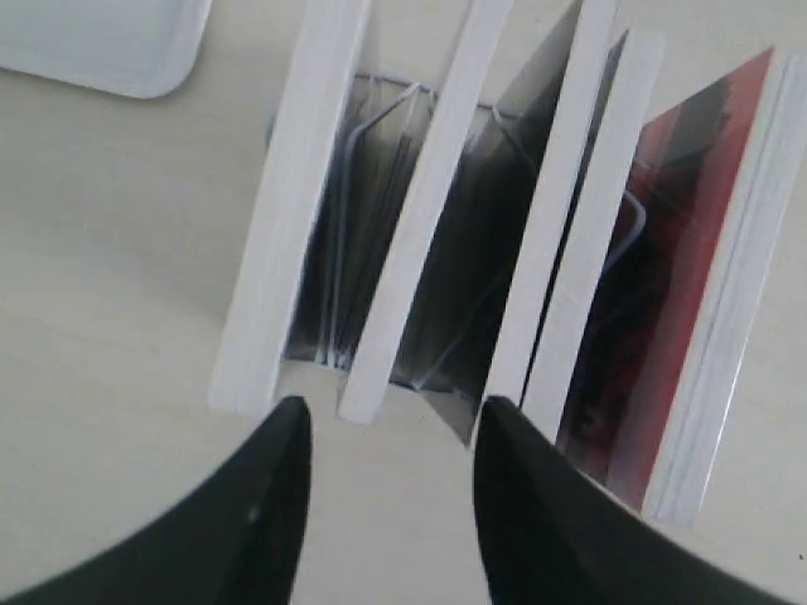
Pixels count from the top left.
Which way should you move, and how far in each direction, so you point directly at the white tray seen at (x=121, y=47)?
1. left by 174 millimetres; up by 70 millimetres
2. left by 174 millimetres; down by 70 millimetres
3. right by 174 millimetres; up by 70 millimetres
4. right by 174 millimetres; down by 70 millimetres
Answer:
1
How far from the camera would you say the white tray is?
1. 694 millimetres
2. 401 millimetres
3. 1203 millimetres
4. 2085 millimetres
Answer:
2
